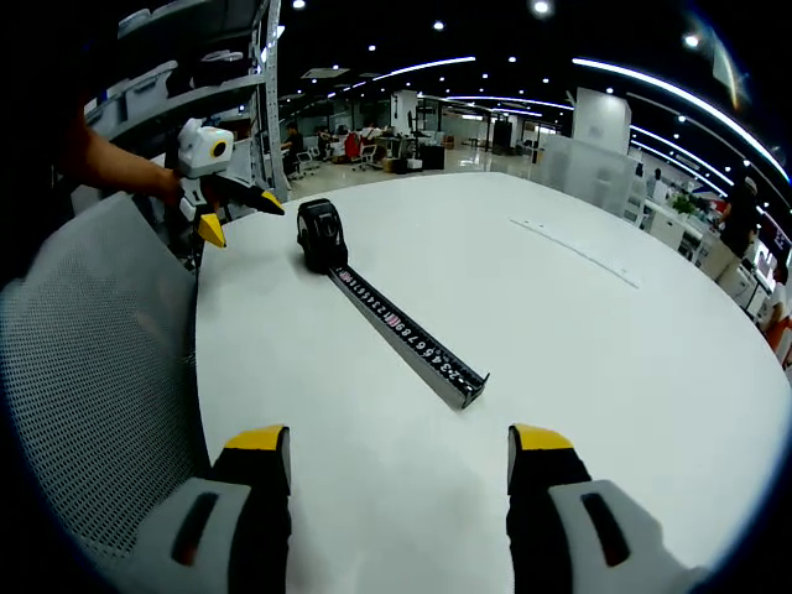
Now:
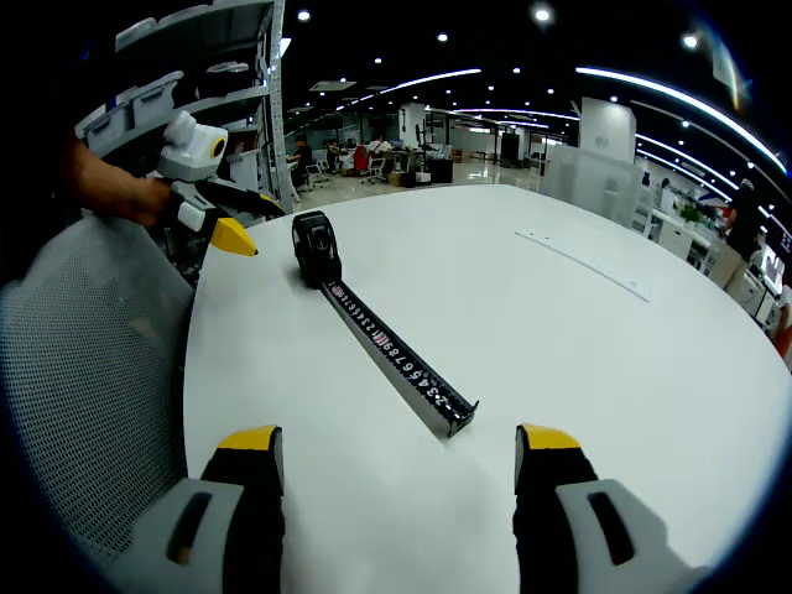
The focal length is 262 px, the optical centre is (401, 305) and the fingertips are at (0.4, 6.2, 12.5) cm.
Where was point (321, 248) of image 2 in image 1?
[329, 234]
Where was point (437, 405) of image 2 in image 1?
[451, 379]
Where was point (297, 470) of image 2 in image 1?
[304, 459]
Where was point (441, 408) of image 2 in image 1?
[454, 382]
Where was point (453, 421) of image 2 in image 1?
[467, 392]
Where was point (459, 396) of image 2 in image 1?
[470, 370]
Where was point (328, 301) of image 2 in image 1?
[336, 286]
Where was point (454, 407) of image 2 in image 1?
[467, 380]
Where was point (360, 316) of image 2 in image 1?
[370, 299]
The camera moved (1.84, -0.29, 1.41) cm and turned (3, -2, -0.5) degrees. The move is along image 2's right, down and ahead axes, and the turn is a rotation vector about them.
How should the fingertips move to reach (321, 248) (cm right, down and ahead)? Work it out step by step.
Match in image 1: (329, 234)
Lens distortion: small
With the camera's turn undone = (329, 234) rotated by (-3, 2, 0.5) degrees = (340, 249)
Parallax in x = 340 - 321 = 19 px
Pixels from centre = 340 - 401 = -61 px
Depth = (focal length * move right - pixels from centre * move ahead) / parallax = (262 * 1.84 - (-61) * 1.41) / 19 = (482.08 - (-86.01)) / 19 = 568.09 / 19 = 29.9 cm
Right of the camera ~ -9.6 cm
Down from the camera ~ -6.9 cm
From the fingertips = (right, down, depth) - fingertips = (-9.6, -6.9, 29.9) - (0.4, 6.2, 12.5) = (-10.0, -13.1, 17.4) cm
Would closing now pinch that exact spot? no
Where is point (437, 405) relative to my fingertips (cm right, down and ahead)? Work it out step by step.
Match in image 1: (451, 379)
Lens distortion: small
With the camera's turn undone = (451, 379) rotated by (-3, 2, 0.5) degrees = (461, 395)
Parallax in x = 461 - 437 = 24 px
Pixels from centre = 461 - 401 = 60 px
Depth = (focal length * move right - pixels from centre * move ahead) / parallax = (262 * 1.84 - 60 * 1.41) / 24 = (482.08 - 84.6) / 24 = 397.48 / 24 = 16.6 cm
Right of the camera ~ 2.4 cm
Down from the camera ~ 6.7 cm
From the fingertips = (right, down, depth) - fingertips = (2.4, 6.7, 16.6) - (0.4, 6.2, 12.5) = (2.0, 0.5, 4.1) cm
Would closing now pinch that exact spot? no
